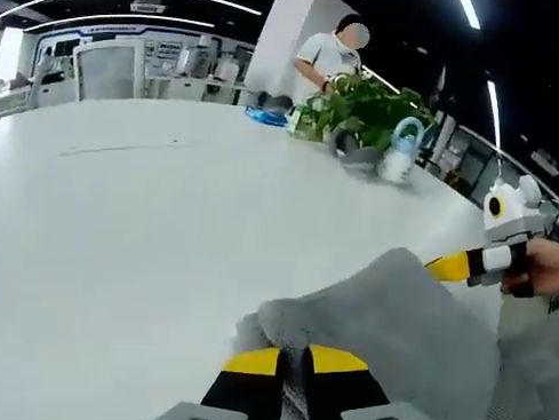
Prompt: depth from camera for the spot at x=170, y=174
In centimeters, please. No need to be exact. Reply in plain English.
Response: That's 31 cm.

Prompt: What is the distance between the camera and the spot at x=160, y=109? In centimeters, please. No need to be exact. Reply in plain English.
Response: I'd estimate 67 cm.

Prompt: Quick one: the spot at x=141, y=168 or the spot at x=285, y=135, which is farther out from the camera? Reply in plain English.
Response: The spot at x=285, y=135 lies farther out.

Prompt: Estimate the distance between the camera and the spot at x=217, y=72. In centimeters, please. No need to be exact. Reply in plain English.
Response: Close to 297 cm.

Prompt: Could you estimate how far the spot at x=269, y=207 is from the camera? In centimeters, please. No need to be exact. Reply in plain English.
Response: About 31 cm from the camera.

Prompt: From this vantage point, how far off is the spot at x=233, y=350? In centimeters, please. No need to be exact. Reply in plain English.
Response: Depth: 13 cm.

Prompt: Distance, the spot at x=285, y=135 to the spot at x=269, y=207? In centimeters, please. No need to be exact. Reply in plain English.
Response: About 49 cm, straight-line.

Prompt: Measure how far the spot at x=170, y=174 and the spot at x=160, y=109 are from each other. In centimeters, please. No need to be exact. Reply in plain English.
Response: Roughly 51 cm.

